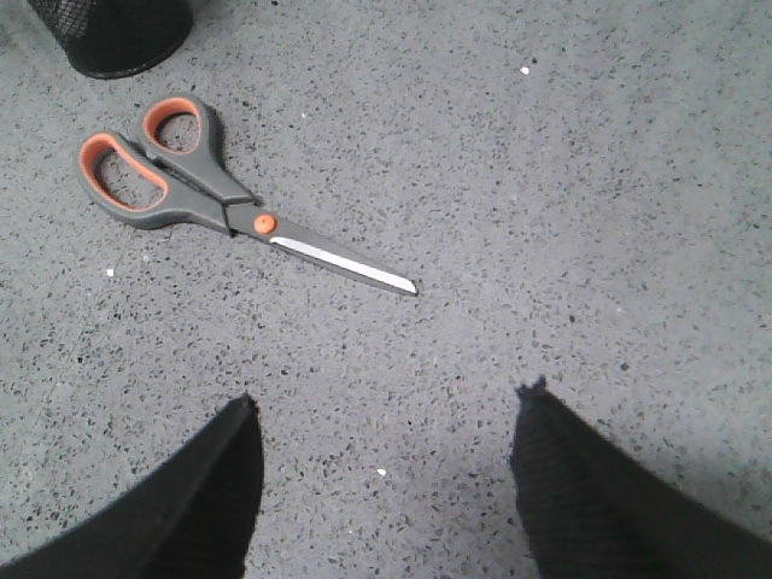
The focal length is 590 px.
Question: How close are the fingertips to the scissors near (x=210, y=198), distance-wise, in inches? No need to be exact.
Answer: About 8 inches

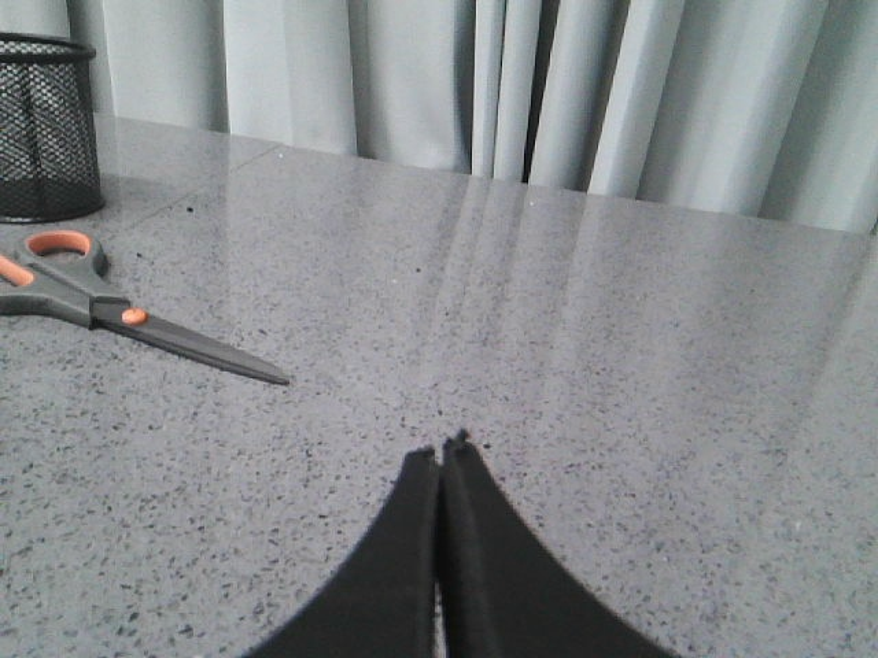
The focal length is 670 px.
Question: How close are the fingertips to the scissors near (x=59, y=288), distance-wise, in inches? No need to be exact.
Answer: About 11 inches

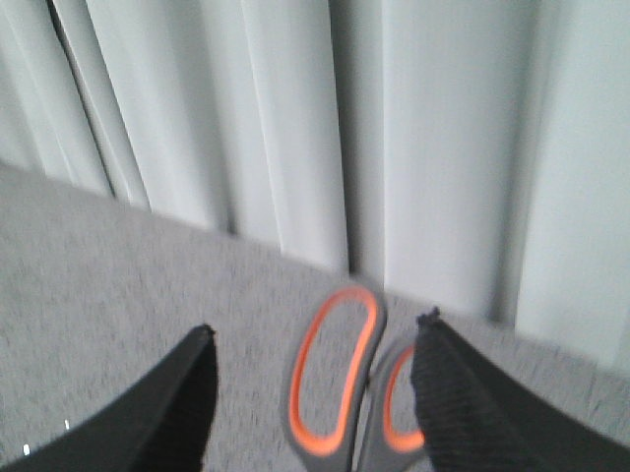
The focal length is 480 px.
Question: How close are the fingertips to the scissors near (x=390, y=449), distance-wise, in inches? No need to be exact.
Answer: About 4 inches

